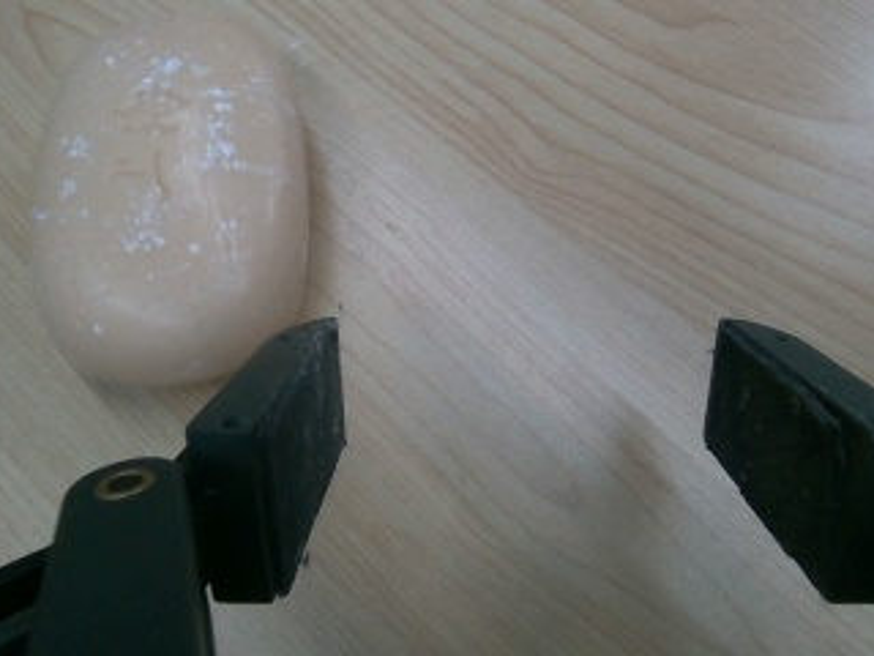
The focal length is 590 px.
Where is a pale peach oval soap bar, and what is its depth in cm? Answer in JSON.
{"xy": [167, 211], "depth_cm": 11.5}
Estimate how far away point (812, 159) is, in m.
0.151
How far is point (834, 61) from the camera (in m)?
0.162
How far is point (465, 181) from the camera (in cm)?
14.9
